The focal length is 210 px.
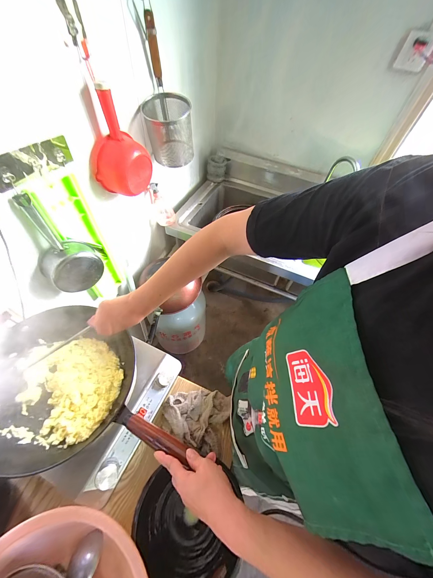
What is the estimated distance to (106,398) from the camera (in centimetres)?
51.8

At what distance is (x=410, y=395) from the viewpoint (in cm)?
16.1

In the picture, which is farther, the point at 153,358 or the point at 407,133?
the point at 407,133

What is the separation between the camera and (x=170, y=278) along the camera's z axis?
1.298 feet

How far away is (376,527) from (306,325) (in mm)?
164

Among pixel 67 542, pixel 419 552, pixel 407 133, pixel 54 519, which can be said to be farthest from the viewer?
pixel 407 133

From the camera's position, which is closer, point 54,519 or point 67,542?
point 54,519

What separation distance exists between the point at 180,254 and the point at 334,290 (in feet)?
0.831

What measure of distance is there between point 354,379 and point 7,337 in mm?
725

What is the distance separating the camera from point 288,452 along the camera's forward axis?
0.230 m

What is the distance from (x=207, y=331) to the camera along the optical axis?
5.477 feet

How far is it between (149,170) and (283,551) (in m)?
0.858

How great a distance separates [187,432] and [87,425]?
23.8 centimetres

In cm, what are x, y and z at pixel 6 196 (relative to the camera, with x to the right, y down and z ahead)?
(-44.9, -19.8, 46.0)

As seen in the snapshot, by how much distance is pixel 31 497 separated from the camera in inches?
19.52

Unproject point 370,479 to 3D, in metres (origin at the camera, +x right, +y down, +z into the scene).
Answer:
(0.122, 0.150, 0.170)

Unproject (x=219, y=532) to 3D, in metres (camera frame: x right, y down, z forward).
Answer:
(0.004, 0.313, 0.276)

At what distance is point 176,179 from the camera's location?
3.903ft

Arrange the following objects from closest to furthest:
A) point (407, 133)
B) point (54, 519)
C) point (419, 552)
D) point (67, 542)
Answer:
point (419, 552) < point (54, 519) < point (67, 542) < point (407, 133)

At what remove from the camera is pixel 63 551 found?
0.451 m

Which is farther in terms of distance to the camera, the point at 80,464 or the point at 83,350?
the point at 83,350

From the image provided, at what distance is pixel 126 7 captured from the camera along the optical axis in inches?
18.72

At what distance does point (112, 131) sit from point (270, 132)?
0.843 m
